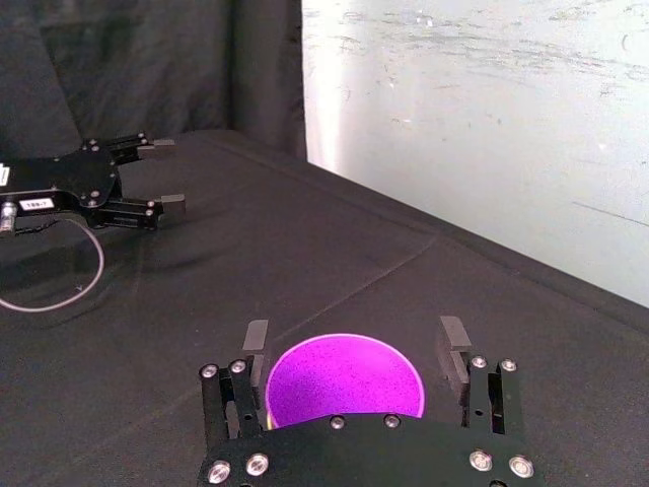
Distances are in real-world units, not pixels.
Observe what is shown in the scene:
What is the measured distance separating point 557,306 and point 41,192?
0.428 m

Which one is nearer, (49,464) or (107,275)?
(49,464)

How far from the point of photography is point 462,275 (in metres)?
0.379

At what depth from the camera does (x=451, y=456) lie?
113mm

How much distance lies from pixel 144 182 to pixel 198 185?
0.087 m

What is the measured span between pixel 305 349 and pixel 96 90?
0.690 m

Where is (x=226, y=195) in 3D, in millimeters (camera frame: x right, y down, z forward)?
(-139, -75, 546)

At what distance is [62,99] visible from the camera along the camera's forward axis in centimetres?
64.7

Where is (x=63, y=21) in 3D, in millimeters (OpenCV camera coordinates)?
(-404, -348, 604)

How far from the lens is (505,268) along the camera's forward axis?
0.385m

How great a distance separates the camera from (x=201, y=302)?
0.358 metres

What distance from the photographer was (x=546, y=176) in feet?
2.037

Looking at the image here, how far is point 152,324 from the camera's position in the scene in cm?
33.5

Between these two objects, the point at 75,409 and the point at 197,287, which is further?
the point at 197,287

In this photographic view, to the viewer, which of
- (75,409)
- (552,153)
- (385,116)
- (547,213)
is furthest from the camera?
(385,116)

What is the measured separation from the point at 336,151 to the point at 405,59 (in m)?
0.317

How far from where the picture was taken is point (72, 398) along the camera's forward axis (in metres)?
0.275

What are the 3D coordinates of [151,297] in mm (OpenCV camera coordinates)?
(-162, 44, 365)

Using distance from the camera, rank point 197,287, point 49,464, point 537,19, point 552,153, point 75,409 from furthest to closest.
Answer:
point 552,153 > point 537,19 > point 197,287 > point 75,409 > point 49,464

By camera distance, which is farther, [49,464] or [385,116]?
[385,116]

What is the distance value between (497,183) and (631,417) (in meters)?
0.506

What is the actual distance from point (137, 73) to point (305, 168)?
360mm

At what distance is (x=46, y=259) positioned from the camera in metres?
0.422
